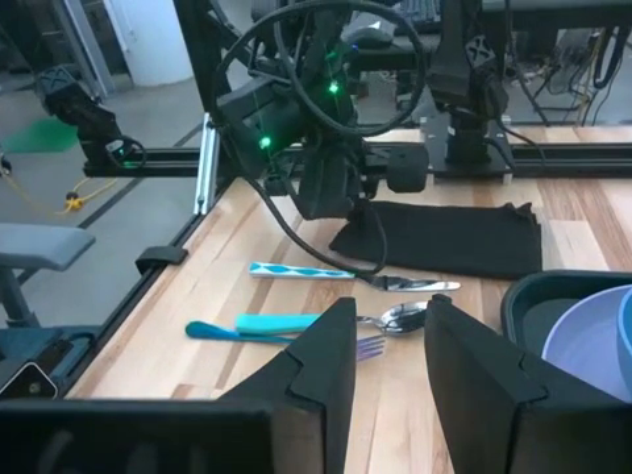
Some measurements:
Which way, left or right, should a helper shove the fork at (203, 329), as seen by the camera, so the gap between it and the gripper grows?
Left.
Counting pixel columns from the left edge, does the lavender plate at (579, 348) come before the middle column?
No.
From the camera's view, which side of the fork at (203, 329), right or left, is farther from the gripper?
Left.
